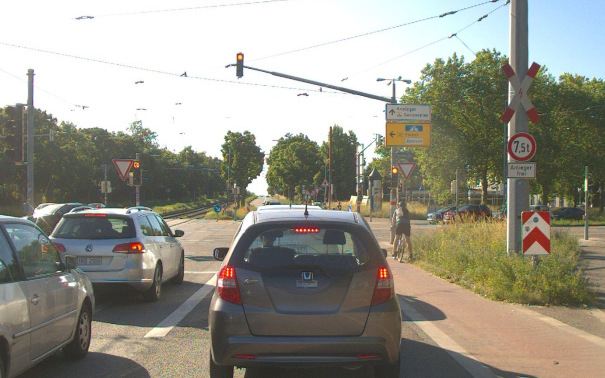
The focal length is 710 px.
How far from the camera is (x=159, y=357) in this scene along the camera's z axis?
7311 millimetres

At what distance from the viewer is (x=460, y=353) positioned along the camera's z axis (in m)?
7.63

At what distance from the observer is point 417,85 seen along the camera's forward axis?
78988mm

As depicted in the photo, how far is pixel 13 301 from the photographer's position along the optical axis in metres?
5.27

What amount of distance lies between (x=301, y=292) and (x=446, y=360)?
231 centimetres

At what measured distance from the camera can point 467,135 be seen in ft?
250

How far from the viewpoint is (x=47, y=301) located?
19.6 feet

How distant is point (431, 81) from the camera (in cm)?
7792

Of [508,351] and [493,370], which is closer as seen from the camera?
[493,370]

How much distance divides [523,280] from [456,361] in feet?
19.0

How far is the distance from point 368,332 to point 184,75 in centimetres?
1704

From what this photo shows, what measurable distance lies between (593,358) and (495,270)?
6.02 m

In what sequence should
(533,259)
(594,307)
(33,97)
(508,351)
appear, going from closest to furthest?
(508,351) < (594,307) < (33,97) < (533,259)

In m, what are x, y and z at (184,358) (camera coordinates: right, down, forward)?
(-1.23, 1.68, 7.30)

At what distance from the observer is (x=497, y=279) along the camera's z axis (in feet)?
42.6

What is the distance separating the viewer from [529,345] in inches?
319

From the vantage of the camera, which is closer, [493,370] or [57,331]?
[57,331]

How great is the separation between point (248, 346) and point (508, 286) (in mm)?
8244

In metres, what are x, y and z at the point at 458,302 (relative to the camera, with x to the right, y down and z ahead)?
(2.64, 1.83, 11.86)

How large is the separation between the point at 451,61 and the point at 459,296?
69.1 meters

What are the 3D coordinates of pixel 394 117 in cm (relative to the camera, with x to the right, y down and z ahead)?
(391, -288, 3003)

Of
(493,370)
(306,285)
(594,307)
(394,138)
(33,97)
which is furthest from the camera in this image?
(394,138)
